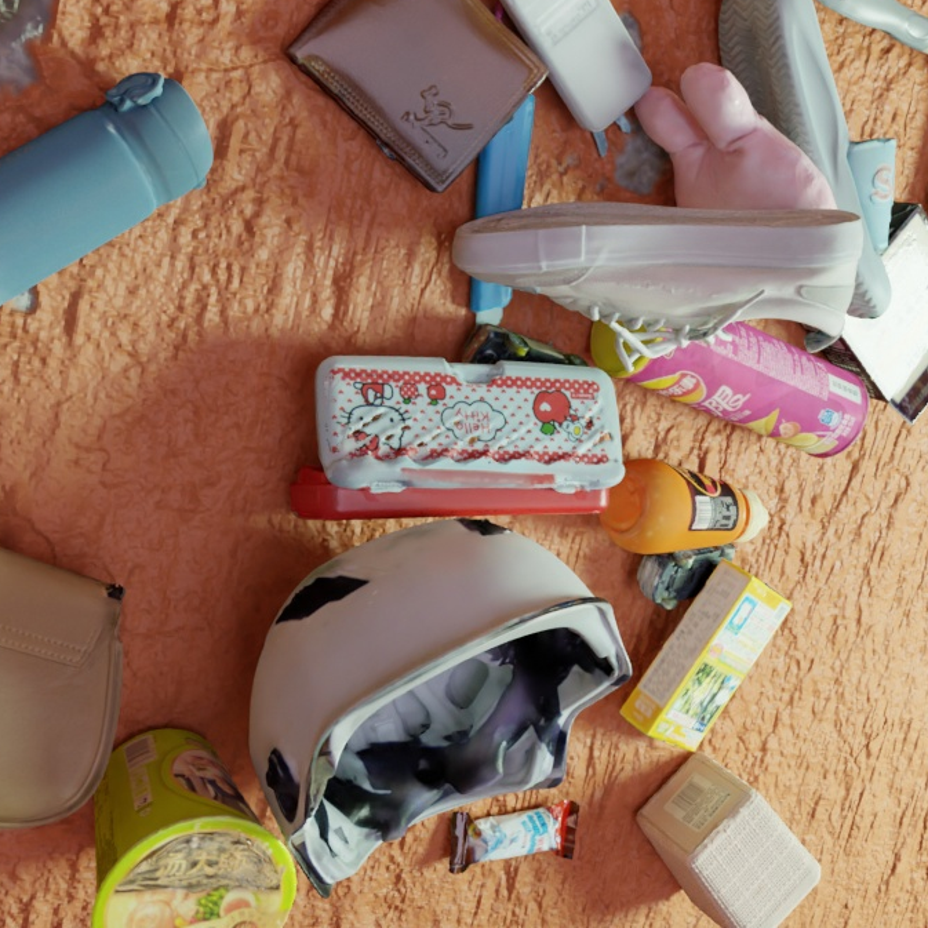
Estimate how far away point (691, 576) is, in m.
0.918
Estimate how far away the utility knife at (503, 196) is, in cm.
79.5
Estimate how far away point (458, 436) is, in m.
0.740
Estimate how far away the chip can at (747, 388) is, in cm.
88.5
